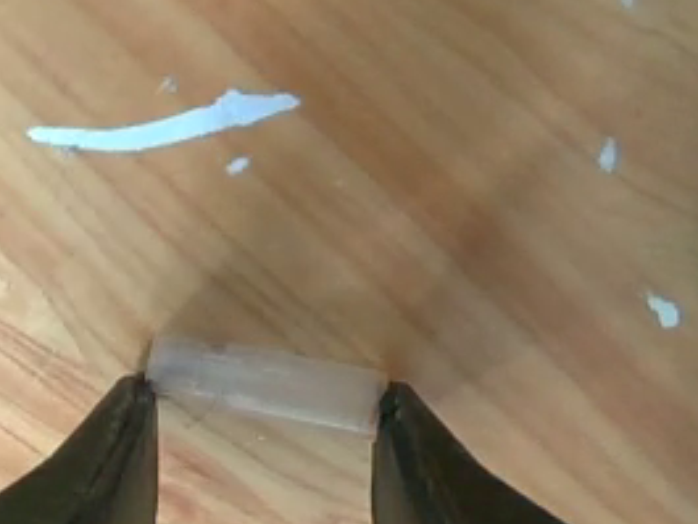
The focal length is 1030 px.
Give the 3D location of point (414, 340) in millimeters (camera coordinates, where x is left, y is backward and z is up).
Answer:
(-9, -145, -11)

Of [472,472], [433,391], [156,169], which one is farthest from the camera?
[433,391]

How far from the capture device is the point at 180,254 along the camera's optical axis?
137mm

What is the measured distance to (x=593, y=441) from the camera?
156 millimetres

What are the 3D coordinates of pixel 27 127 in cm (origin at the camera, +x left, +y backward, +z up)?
(4.0, -12.6, 1.7)

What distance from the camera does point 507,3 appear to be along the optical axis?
117 mm

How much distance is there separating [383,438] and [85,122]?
0.06 m

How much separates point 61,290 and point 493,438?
6.7 cm

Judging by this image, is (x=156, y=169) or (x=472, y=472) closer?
(x=472, y=472)

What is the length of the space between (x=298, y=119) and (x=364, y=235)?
0.02 m

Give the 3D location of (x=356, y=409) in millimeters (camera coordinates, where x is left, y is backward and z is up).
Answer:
(-1, -152, -22)

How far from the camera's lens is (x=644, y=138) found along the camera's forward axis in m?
0.13

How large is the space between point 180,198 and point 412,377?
4.3 centimetres

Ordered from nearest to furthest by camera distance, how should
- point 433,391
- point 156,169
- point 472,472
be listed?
point 472,472
point 156,169
point 433,391

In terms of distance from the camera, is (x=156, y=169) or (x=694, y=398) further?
(x=694, y=398)

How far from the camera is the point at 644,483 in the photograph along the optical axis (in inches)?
6.33

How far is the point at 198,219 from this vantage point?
0.439 ft

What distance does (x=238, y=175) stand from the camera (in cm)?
13.0

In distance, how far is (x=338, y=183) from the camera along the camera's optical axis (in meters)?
0.13

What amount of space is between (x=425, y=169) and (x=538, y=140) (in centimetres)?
1.4

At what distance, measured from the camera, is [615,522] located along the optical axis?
0.545ft

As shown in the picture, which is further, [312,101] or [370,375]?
[370,375]
